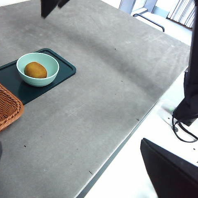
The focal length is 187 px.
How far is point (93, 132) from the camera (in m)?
0.485
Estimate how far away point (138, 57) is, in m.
0.760
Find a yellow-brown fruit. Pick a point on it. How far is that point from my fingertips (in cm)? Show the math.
Where the fingertips would meet: at (73, 144), depth ≈ 12.3 cm
Yellow-brown fruit: at (35, 69), depth ≈ 53.5 cm
Ahead = object depth − fingertip depth = 53.5 − 12.3 = 41.2 cm
Right of the fingertips ≈ -10.5 cm
Down from the fingertips ≈ -11.4 cm
Straight-line distance = √(ahead² + right² + down²) = √(41.2² + (-10.5)² + (-11.4)²) = 44.0 cm
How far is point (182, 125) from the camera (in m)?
0.540
